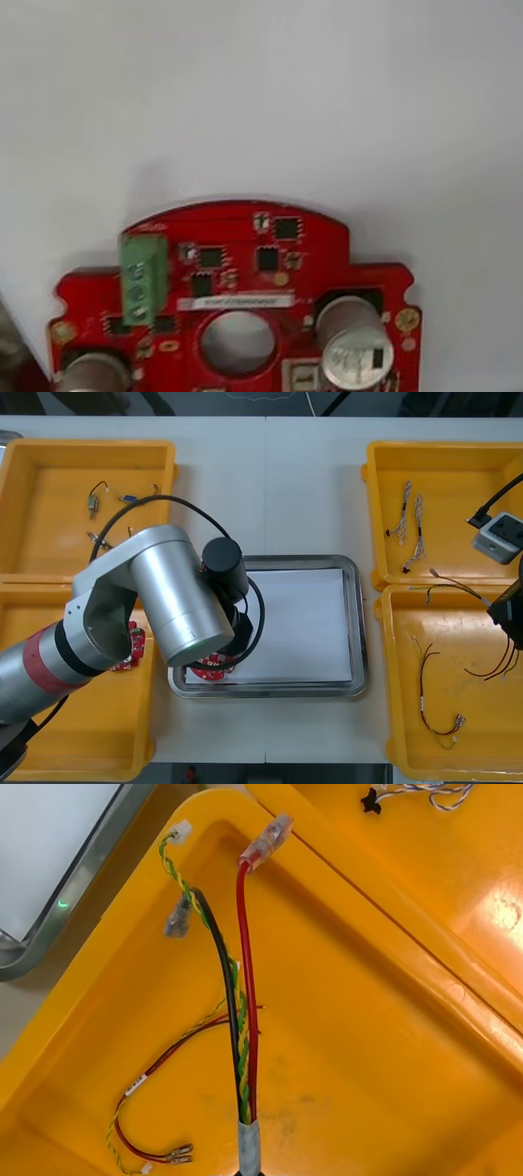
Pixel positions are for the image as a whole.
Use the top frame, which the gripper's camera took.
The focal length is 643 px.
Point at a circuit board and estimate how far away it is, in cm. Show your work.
Location: (229, 290)
Edge pixels: (51, 361), (418, 361)
Apparent size = 418 − 51 = 367 px
True size ≈ 9.1 cm
Depth = focal length × true size / apparent size = 643 × 9.1 / 367 = 15.9 cm
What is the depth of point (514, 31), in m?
0.140
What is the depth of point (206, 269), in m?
0.152
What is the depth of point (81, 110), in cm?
14.0
